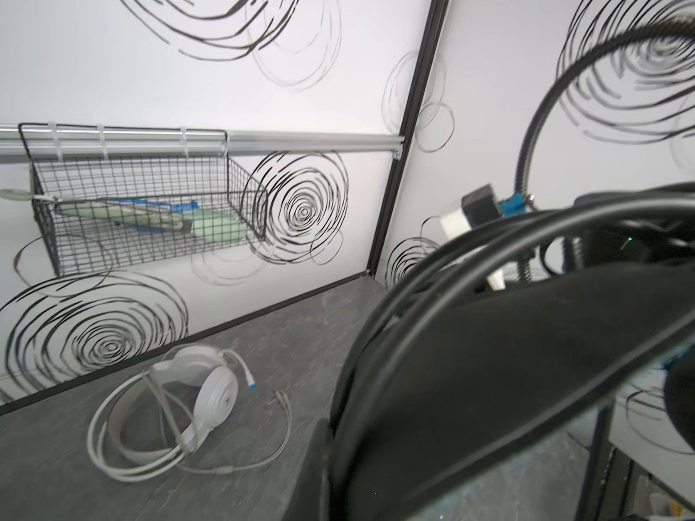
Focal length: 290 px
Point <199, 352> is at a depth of 53 centimeters.
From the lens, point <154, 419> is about 51 centimeters away.
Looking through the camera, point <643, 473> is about 60 centimeters away.
